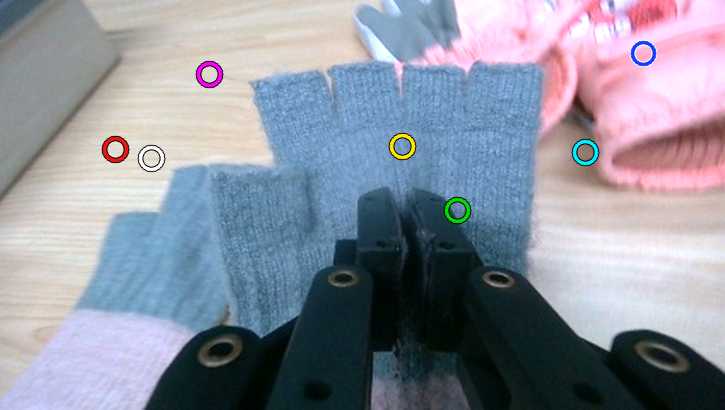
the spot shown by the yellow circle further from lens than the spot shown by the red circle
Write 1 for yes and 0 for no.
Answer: 0
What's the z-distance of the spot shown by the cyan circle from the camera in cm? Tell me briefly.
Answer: Estimated at 20.2 centimetres.
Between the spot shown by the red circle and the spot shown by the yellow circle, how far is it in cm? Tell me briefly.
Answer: About 28.0 centimetres.
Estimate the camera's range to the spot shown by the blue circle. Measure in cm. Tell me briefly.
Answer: Estimated at 16.6 centimetres.
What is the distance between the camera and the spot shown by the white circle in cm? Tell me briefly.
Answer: I'd estimate 27.6 centimetres.
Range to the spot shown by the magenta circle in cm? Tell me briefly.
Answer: That's 33.1 centimetres.
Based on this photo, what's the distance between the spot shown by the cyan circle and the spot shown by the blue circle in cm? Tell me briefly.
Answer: Somewhere around 5.4 centimetres.
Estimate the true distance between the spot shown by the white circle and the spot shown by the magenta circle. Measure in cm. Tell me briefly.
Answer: I'd say 10.0 centimetres.
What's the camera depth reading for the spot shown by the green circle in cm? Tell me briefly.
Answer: About 9.9 centimetres.
